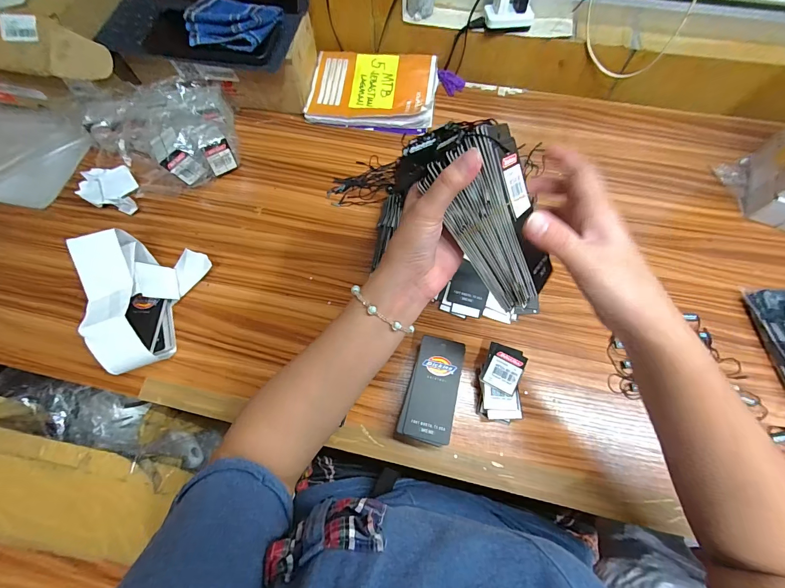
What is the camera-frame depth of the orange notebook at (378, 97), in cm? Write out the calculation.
Edge pixels: (311, 84), (434, 95)
Actual span across the view ~ 20.5 cm
Span in pixels = sqrt((434 - 311)**2 + (95 - 84)**2) = 123 px
Focal length ~ 350 px
Distance from the camera = focal length * actual span / span in pixels = 350 * 20.5 / 123 = 58.3 cm
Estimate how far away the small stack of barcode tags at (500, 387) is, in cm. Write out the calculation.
Edge pixels: (504, 345), (498, 421)
Actual span across the view ~ 8.8 cm
Span in pixels = sqrt((504 - 498)**2 + (421 - 345)**2) = 76 px
Distance from the camera = focal length * actual span / span in pixels = 350 * 8.8 / 76 = 40.5 cm
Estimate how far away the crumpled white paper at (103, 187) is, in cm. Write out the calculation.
Edge pixels: (75, 191), (136, 191)
Actual span across the view ~ 8.7 cm
Span in pixels = 136 - 75 = 61 px
Distance from the camera = focal length * actual span / span in pixels = 350 * 8.7 / 61 = 49.9 cm
